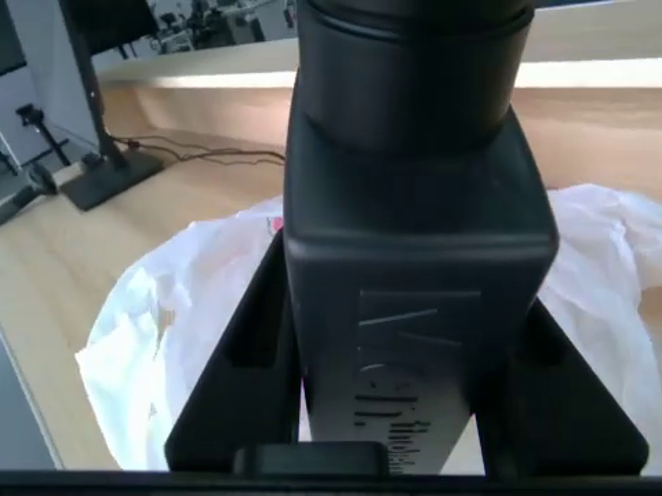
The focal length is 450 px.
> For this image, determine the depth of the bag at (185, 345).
9.3 inches
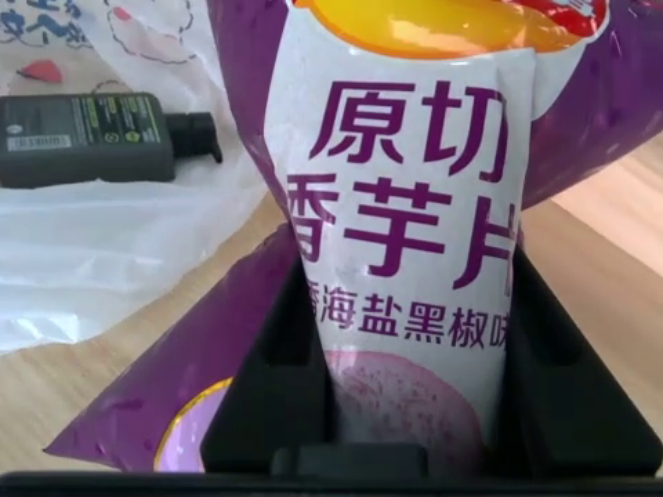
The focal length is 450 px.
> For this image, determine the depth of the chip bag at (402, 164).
2.7 inches
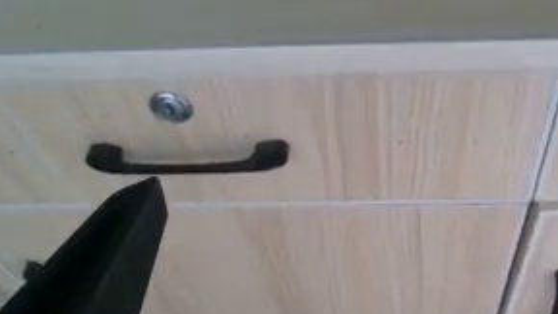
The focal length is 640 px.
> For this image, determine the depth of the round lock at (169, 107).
15.5 inches
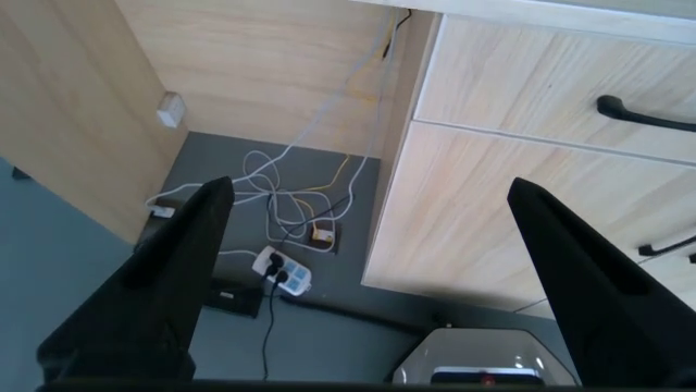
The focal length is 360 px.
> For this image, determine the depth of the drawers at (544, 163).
16.5 inches
